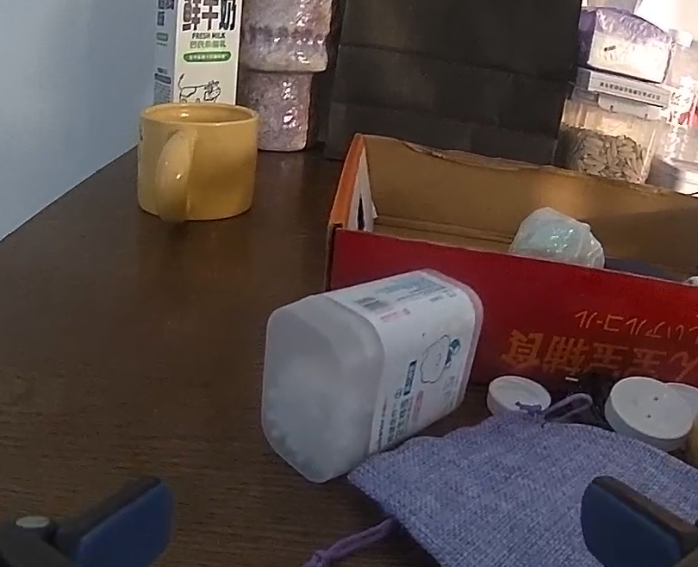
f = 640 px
Input: Depth to the yellow mug @ (197, 172), please. In cm, please.
Output: 45.5
Input: Which one is deeper in the image, the point at (255, 384) or the purple cloth pouch @ (520, 508)?
Output: point at (255, 384)
Input: what is distance of the white plastic jar @ (370, 370) to the camera
In cm, please.
Output: 21.5
